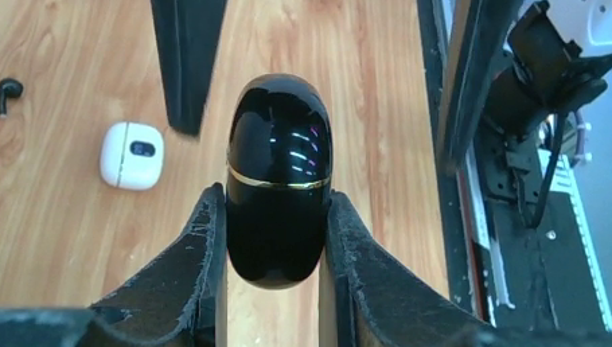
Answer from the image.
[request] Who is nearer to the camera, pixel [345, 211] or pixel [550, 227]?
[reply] The closer one is pixel [345, 211].
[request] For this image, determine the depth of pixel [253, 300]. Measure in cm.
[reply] Close to 43.2 centimetres.
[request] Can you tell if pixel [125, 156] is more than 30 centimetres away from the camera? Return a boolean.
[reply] True
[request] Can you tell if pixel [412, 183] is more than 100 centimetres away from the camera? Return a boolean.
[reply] False
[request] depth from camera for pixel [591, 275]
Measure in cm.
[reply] I'd say 55.6 centimetres.
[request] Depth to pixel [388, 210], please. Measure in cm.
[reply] Approximately 51.3 centimetres.
